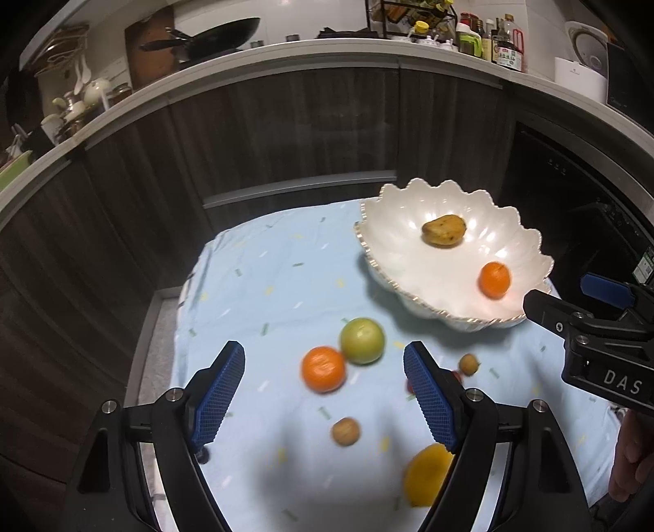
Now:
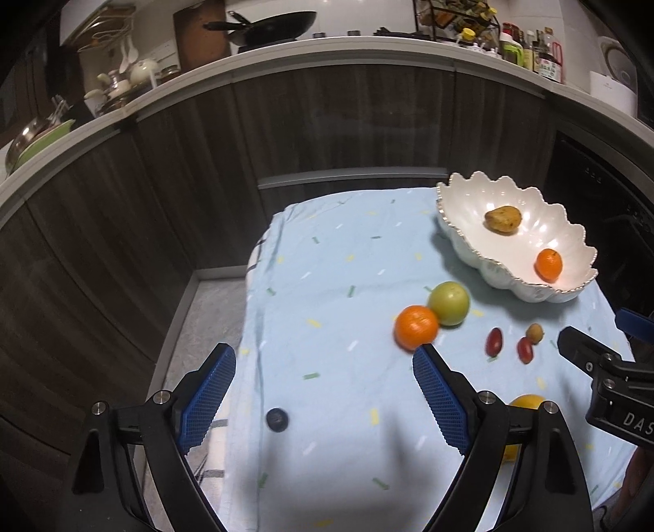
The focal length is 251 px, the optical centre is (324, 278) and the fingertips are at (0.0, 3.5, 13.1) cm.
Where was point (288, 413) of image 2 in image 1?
[208, 448]
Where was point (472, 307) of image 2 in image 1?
[393, 339]
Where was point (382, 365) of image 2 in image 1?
[291, 405]
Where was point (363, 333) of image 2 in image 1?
[275, 372]
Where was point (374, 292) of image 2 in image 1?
[288, 327]
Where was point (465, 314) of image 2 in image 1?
[381, 350]
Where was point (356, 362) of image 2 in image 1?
[266, 402]
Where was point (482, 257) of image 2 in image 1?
[398, 289]
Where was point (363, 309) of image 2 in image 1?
[277, 347]
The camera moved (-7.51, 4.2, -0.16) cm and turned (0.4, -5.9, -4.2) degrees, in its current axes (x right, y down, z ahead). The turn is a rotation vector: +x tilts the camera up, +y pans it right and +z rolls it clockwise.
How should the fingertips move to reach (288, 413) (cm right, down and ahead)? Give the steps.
In image 1: (208, 448)
Lens distortion: too large to triangulate
Estimated depth ≈ 20.3 cm
Right of the camera ≈ -3.2 cm
Down from the camera ≈ 12.2 cm
Offset = (right, down, depth) - fingertips = (-3.2, 12.2, 20.3) - (0.0, 3.5, 13.1) = (-3.2, 8.7, 7.2) cm
Would closing now pinch that exact spot? no
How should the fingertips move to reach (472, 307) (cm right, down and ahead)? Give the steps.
In image 1: (393, 339)
Lens distortion: too large to triangulate
Estimated depth ≈ 26.1 cm
Right of the camera ≈ 17.8 cm
Down from the camera ≈ 3.4 cm
Offset = (right, down, depth) - fingertips = (17.8, 3.4, 26.1) - (0.0, 3.5, 13.1) = (17.8, -0.1, 13.0) cm
Would closing now pinch that exact spot? no
